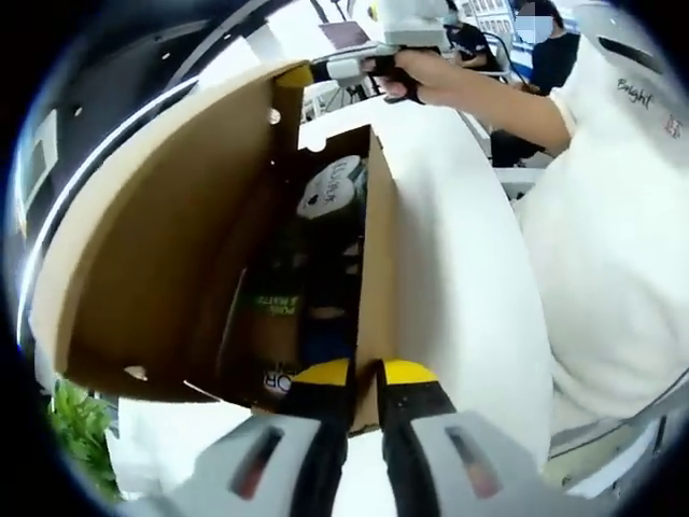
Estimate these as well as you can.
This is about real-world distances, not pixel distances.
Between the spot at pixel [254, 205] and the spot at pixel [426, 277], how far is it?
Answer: The distance is about 0.21 meters.
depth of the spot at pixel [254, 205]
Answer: Estimated at 0.24 meters.
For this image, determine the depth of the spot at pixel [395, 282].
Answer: It's roughly 0.20 meters from the lens.
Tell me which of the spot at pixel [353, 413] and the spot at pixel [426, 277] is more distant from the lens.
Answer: The spot at pixel [426, 277].
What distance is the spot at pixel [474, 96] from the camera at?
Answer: 0.17 meters.
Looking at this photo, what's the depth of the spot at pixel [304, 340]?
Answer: Roughly 0.15 meters.
